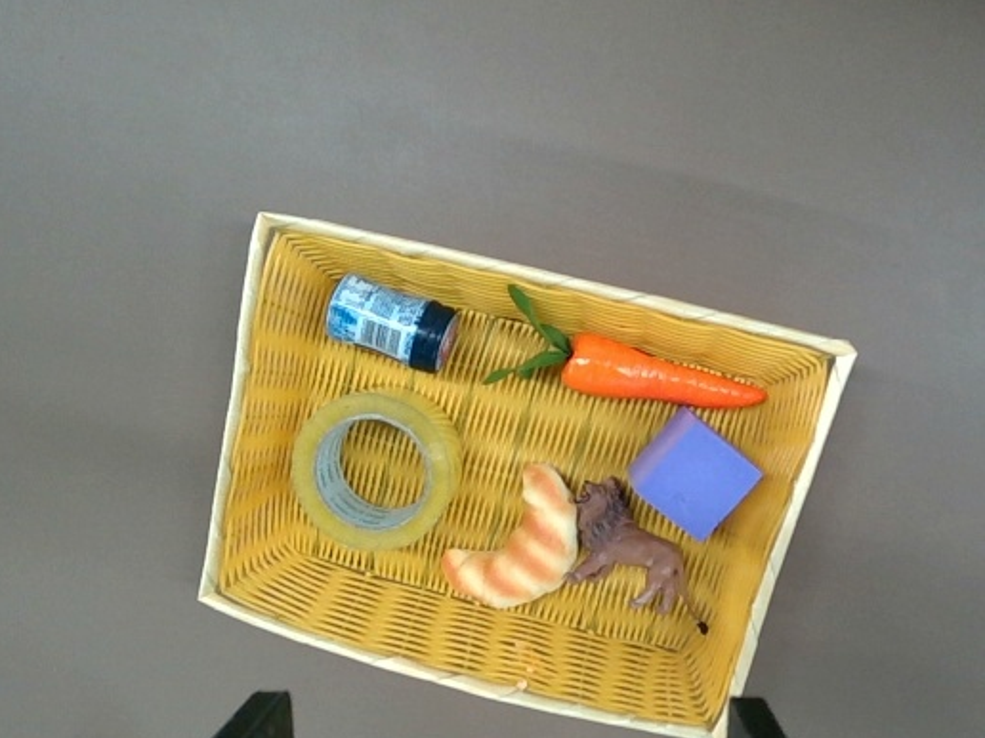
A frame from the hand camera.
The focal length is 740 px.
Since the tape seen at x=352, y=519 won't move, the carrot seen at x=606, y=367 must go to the left in the image to meet it.
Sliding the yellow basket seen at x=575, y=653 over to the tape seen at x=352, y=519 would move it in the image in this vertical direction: up.
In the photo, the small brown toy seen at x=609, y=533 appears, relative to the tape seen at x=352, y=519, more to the right.
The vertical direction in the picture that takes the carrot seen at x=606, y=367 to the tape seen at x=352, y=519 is down.
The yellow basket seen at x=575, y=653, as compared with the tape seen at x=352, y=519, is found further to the right in the image.
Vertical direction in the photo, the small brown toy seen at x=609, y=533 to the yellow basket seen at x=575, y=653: down.
